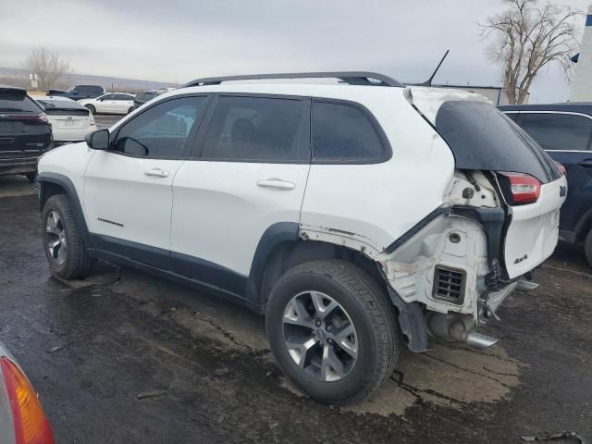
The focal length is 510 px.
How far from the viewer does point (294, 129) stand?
3.22 meters

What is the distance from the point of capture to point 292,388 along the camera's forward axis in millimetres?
3135

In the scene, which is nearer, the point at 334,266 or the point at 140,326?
the point at 334,266

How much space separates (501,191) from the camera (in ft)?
8.80

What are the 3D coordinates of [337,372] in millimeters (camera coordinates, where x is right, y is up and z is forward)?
(238, -868, 2922)

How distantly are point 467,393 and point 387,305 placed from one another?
35.6 inches

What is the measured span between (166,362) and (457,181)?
2.19 meters

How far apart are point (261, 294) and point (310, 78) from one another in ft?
4.83

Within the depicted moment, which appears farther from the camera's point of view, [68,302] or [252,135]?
[68,302]

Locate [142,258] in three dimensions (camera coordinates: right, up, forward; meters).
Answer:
(-1.22, -0.29, 4.04)

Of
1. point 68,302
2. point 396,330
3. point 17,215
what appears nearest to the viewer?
point 396,330

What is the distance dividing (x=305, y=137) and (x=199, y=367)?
1.65 meters

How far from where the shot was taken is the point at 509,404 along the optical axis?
3047mm

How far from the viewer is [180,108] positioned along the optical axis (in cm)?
390

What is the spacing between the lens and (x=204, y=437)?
104 inches

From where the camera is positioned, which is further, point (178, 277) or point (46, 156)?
point (46, 156)

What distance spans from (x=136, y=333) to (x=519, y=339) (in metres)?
2.93

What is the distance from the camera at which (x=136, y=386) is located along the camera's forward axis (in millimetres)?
3088

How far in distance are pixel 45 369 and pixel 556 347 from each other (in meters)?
3.61

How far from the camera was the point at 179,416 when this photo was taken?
282cm

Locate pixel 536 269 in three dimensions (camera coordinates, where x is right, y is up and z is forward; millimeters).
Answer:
(1526, -303, 3217)

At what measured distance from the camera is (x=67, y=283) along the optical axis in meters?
4.70

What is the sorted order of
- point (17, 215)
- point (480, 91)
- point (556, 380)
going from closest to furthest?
point (556, 380), point (17, 215), point (480, 91)
